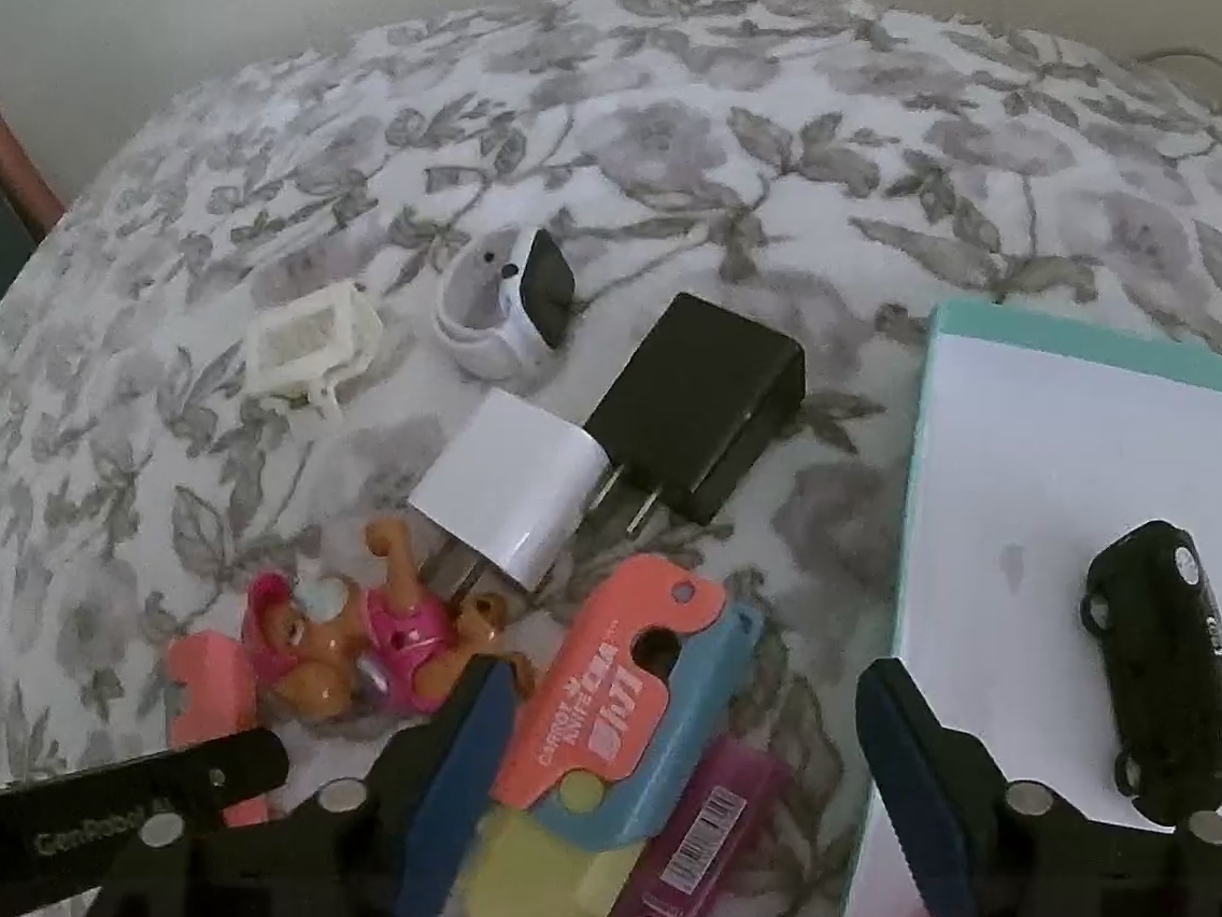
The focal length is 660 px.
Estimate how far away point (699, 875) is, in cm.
13.3
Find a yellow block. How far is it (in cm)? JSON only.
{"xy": [544, 885], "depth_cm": 13.3}
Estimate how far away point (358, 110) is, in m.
0.347
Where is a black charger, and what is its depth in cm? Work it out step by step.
Pixel: (700, 406)
Opposite edges: (606, 536), (760, 323)
Apparent span = √((760 - 606)² + (536 - 323)²) = 263 px
True span ≈ 7.3 cm
Depth = focal length × true span / apparent span = 660 × 7.3 / 263 = 18.3 cm
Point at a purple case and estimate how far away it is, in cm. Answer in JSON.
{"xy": [684, 885], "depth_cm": 13.2}
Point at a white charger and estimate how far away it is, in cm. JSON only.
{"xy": [512, 497], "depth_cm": 16.6}
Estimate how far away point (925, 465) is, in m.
0.178
